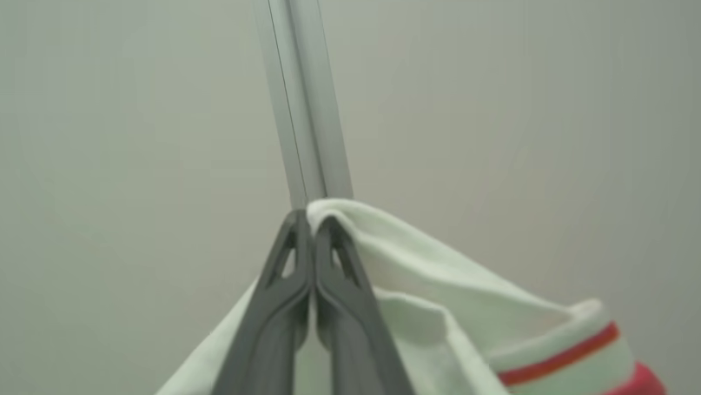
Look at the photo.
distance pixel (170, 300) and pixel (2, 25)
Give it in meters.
0.469 m
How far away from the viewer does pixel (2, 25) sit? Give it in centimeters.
56.6 cm
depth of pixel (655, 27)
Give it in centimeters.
34.2 cm
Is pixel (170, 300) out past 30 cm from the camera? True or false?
true
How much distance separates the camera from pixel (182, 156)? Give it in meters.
0.488 m
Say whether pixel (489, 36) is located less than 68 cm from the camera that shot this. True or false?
true
